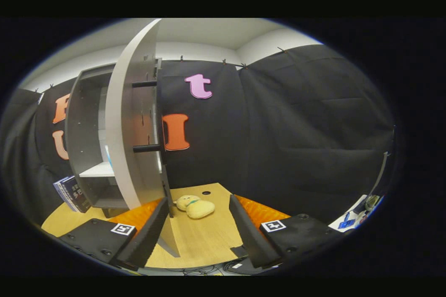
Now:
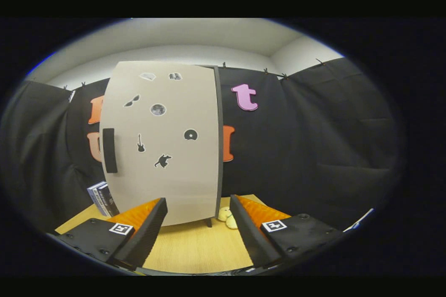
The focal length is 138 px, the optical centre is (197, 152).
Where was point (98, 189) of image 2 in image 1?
[62, 183]
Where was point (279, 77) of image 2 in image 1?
[238, 67]
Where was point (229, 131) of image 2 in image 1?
[182, 119]
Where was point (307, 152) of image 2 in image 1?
[266, 136]
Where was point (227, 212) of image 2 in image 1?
[186, 201]
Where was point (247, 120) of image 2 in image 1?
[201, 107]
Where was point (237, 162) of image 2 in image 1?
[193, 149]
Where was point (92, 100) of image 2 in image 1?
[56, 100]
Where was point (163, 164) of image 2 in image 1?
moved
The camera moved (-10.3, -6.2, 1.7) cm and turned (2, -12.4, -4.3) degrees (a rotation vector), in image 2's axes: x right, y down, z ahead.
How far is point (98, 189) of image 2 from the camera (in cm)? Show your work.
Same point in image 1: (62, 183)
Lens distortion: too large to triangulate
Depth ≈ 54.8 cm
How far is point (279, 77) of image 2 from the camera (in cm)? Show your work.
Same point in image 1: (238, 67)
Lens distortion: too large to triangulate
Depth ≈ 98.7 cm
